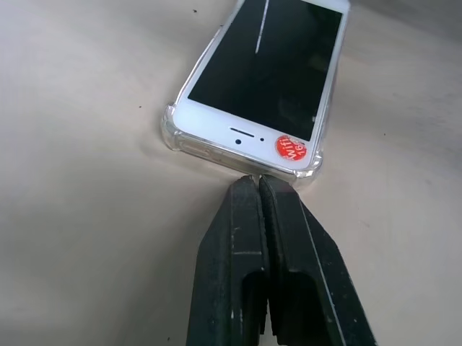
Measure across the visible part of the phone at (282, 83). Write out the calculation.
Real size ≈ 5.9 cm
Endpoints: (194, 68), (331, 92)
Size in the image = sqrt((331 - 194)^2 + (92 - 68)^2) = 139 px
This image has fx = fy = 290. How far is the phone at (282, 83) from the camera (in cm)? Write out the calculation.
Depth = focal length * real size / size in the image = 290 * 5.9 / 139 = 12.3 cm
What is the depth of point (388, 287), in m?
0.097
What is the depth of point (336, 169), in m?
0.119
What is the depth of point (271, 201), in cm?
7.5
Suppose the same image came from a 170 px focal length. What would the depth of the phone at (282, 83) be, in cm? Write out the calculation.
Depth = focal length * real size / size in the image = 170 * 5.9 / 139 = 7.2 cm
